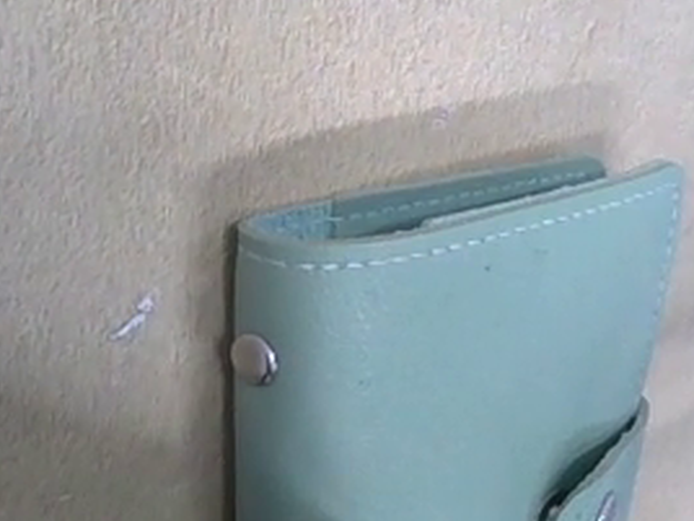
Note to self: check how much farther the spot at pixel (446, 509) is from the camera than the spot at pixel (128, 371). A rough figure will do.
2 cm
Note to self: check how much farther the spot at pixel (521, 364) is from the camera than the spot at pixel (50, 200). A rough figure will do.
4 cm
Please report the distance between the lens and the spot at pixel (68, 289). A rough figure will do.
12 cm
Would you say the spot at pixel (337, 426) sits under 20 cm away from the camera? Return a boolean.
True
